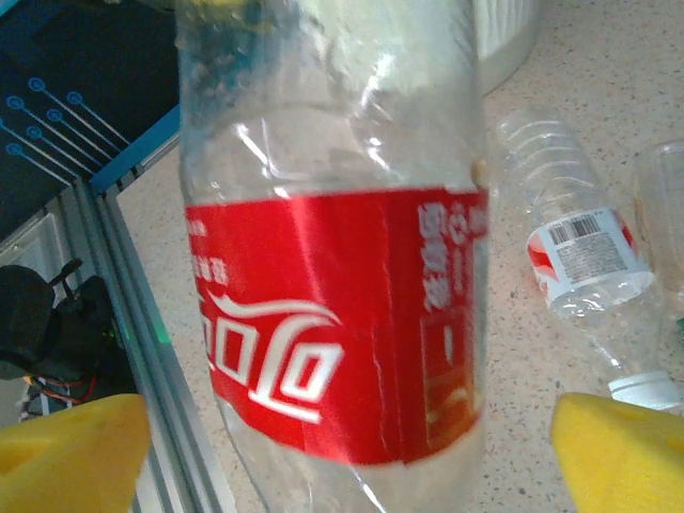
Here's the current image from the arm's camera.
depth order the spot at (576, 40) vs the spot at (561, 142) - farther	spot at (576, 40)
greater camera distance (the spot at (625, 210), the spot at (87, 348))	spot at (87, 348)
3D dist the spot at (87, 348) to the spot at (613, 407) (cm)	47.0
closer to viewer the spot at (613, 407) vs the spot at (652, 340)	spot at (613, 407)
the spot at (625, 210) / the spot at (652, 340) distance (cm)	12.2
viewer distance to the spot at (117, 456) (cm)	8.2
